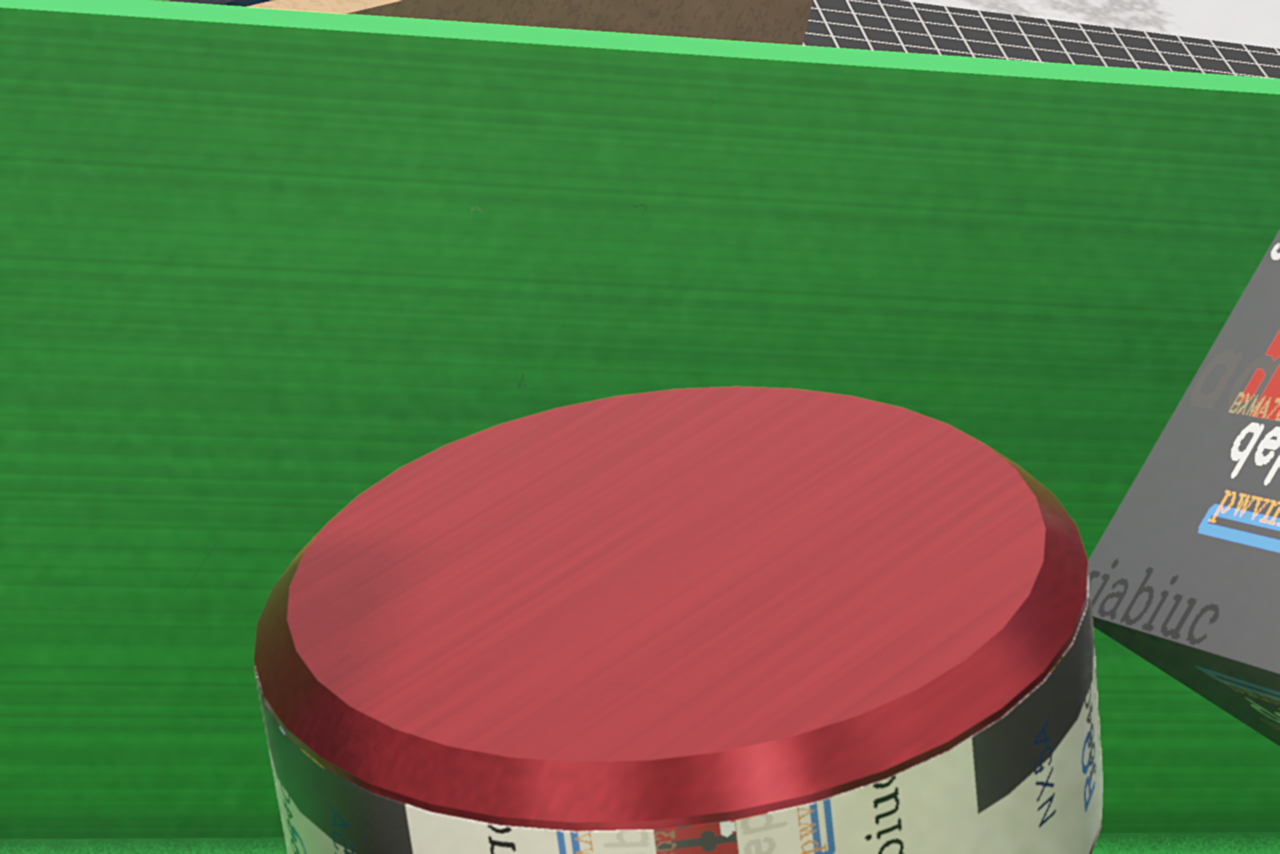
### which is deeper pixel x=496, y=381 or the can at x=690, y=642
pixel x=496, y=381

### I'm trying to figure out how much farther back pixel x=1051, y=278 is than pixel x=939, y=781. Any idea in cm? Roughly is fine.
around 15 cm

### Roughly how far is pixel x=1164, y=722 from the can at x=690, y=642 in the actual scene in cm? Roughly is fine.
around 19 cm

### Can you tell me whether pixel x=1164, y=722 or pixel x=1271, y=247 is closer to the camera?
pixel x=1271, y=247

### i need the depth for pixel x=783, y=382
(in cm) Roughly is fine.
around 50 cm

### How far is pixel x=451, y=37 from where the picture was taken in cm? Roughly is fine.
around 46 cm

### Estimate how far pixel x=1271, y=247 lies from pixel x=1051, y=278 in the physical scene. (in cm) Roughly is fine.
around 6 cm

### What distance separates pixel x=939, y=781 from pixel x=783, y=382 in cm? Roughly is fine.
around 15 cm

